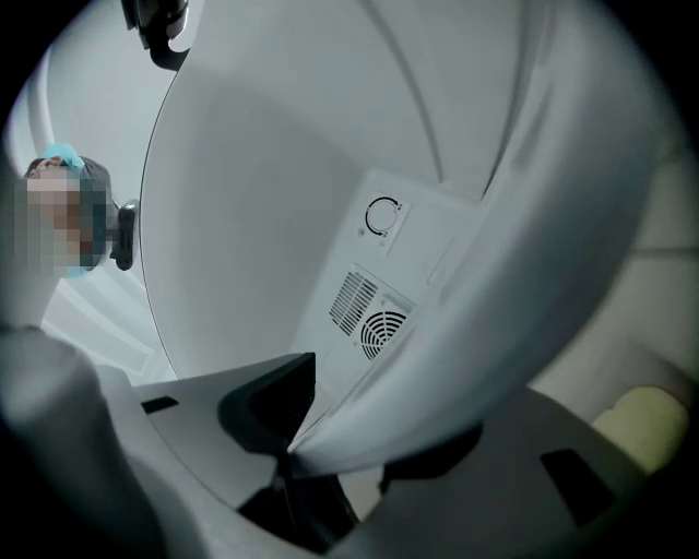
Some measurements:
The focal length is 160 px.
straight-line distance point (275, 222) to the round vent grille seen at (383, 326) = 0.165m.
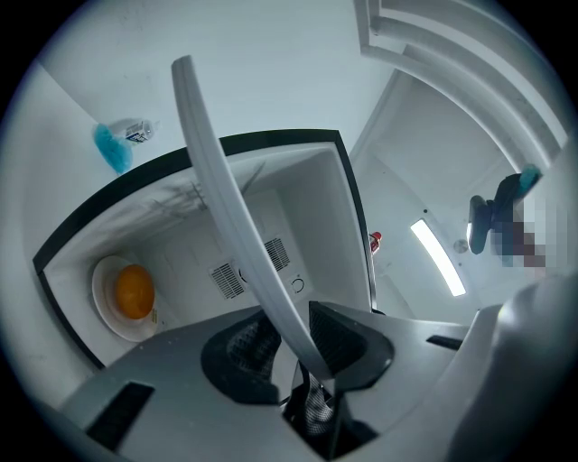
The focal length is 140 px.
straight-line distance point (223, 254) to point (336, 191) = 0.260m.
